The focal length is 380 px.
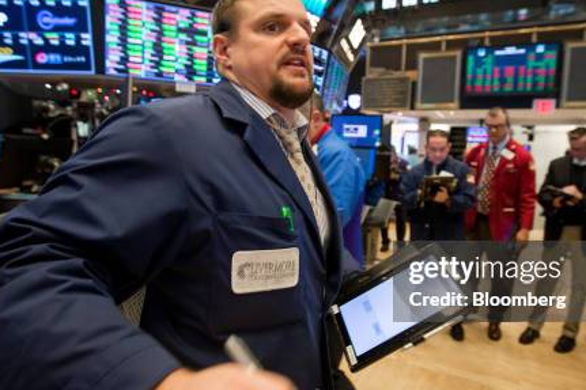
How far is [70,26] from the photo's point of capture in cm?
380

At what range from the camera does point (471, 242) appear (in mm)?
3623

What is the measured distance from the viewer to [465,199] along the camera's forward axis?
3328mm

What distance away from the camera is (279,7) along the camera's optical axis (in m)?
1.02

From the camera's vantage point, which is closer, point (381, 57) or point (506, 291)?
point (506, 291)

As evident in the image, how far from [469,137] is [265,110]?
958cm

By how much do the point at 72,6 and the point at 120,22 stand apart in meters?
0.43

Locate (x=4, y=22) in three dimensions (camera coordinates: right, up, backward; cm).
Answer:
(-276, 167, -383)

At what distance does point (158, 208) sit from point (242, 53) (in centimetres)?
55

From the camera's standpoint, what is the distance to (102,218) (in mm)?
602

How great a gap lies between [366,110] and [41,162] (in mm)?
7777

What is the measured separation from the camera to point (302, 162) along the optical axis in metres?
1.14

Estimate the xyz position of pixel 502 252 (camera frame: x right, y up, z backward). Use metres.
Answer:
(1.93, -0.53, -3.37)

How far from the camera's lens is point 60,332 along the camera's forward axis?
18.6 inches

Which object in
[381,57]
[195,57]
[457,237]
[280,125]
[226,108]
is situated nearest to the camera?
[226,108]

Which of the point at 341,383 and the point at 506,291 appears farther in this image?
the point at 506,291

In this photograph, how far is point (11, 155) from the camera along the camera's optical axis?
259 cm

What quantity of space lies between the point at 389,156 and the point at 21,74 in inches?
174

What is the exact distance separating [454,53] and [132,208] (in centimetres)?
900

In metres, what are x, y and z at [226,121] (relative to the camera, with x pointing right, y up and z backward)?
(-0.15, 0.17, -0.87)

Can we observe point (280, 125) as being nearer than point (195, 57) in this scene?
Yes

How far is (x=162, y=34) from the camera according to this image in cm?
404

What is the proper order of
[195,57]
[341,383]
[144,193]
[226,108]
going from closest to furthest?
[144,193]
[226,108]
[341,383]
[195,57]
